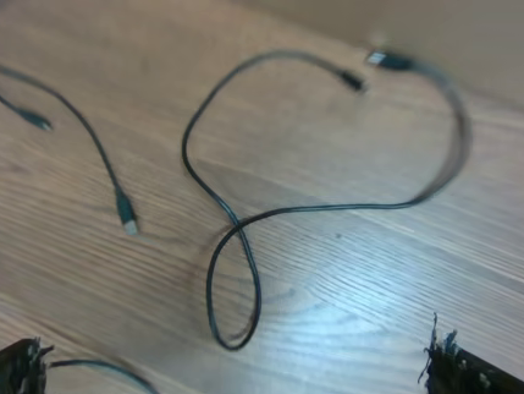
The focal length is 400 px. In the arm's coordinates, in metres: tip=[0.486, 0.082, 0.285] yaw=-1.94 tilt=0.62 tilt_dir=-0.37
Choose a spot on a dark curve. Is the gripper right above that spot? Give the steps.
Dark curve: at (391, 61)
Spot straight below the gripper: (238, 305)
Error right in the image ≈ 0.157 m
Error up in the image ≈ 0.247 m
Image right, in the arm's axes = (cos(yaw), sin(yaw)) = (cos(-1.94), sin(-1.94)) = (-0.361, -0.933)
Image up, in the arm's axes = (-sin(yaw), cos(yaw)) = (0.933, -0.361)
Move = error right * image right + error up * image up = 0.157 * (-0.361, -0.933) + 0.247 * (0.933, -0.361) = (0.174, -0.236) m
Target = tip + move = (0.486, 0.082) + (0.174, -0.236) = (0.660, -0.154) m
Distance to move = sqrt(0.174^2 + (-0.236)^2) = 0.293 m
Lined up (within 0.02 m)? 0.293 >= 0.02, so no
